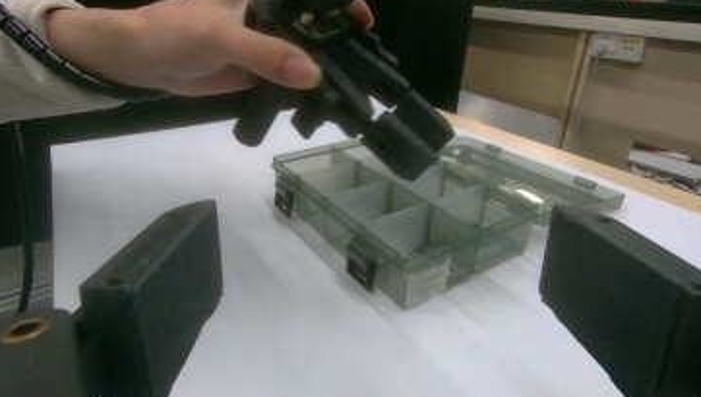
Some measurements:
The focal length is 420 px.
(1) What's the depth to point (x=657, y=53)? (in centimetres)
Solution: 101.7 centimetres
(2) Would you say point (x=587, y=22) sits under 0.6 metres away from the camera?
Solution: no
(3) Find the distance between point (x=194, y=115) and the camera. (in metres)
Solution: 0.627 metres
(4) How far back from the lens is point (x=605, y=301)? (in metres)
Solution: 0.090 metres
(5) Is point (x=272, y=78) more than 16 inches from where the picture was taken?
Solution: no
